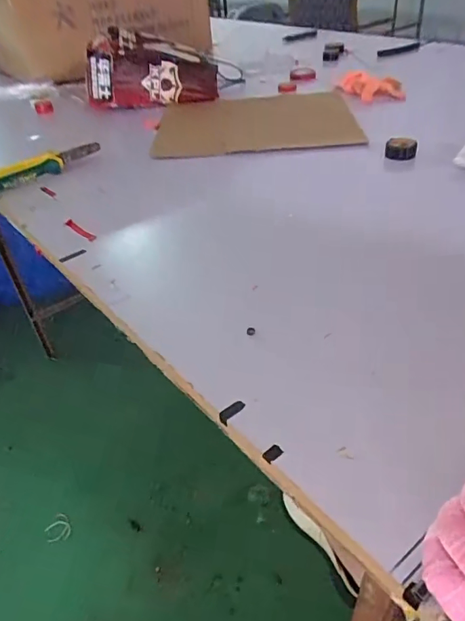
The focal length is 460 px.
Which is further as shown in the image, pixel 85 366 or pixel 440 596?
pixel 85 366

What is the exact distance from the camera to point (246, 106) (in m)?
1.036

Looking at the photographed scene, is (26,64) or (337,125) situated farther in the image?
(26,64)

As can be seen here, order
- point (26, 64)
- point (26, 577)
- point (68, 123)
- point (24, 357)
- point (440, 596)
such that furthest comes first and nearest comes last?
1. point (24, 357)
2. point (26, 64)
3. point (68, 123)
4. point (26, 577)
5. point (440, 596)

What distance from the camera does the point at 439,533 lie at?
241mm

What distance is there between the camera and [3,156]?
1.158m

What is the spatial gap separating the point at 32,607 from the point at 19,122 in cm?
110.9

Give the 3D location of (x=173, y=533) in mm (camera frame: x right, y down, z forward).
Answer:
(-130, 494, 995)

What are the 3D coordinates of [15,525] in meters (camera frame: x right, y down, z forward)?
(-0.512, 0.508, 1.064)

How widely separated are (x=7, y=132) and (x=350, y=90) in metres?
0.813

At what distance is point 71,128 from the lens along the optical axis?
1.129m

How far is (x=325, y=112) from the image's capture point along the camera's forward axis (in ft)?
3.234

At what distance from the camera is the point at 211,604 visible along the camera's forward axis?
848mm

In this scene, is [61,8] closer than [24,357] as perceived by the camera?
Yes

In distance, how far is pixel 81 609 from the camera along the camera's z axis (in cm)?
96.1

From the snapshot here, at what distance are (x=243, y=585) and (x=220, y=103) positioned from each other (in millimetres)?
1008

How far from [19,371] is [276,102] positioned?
1.074 metres

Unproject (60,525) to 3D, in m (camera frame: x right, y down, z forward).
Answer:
(-0.393, 0.493, 1.032)

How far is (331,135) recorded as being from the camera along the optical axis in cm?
104.0

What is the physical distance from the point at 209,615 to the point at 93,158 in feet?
2.775

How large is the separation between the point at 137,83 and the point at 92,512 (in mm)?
982

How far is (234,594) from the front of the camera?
0.861 metres

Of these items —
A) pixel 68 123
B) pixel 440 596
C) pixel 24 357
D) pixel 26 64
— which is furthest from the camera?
pixel 24 357
